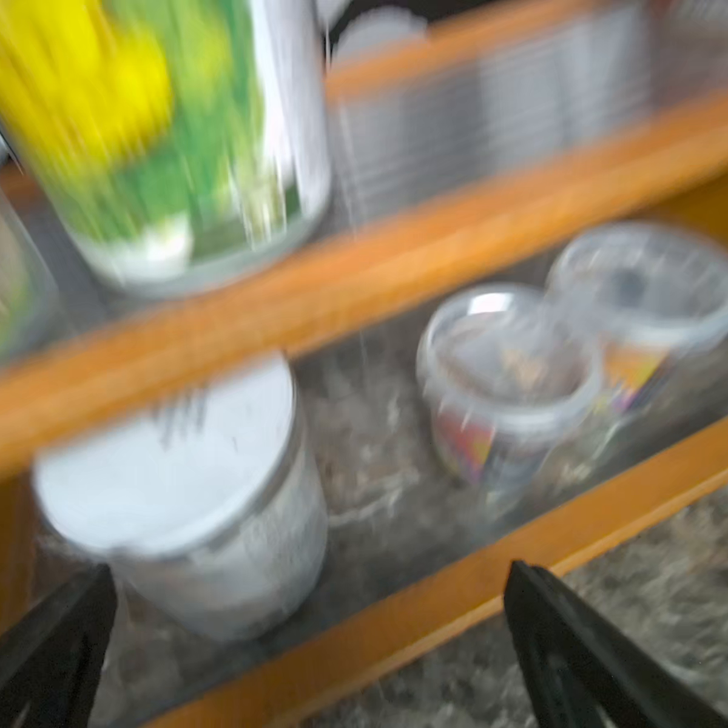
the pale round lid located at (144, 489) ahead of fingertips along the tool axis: 20 millimeters
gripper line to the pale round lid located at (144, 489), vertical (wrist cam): up: 9 millimeters
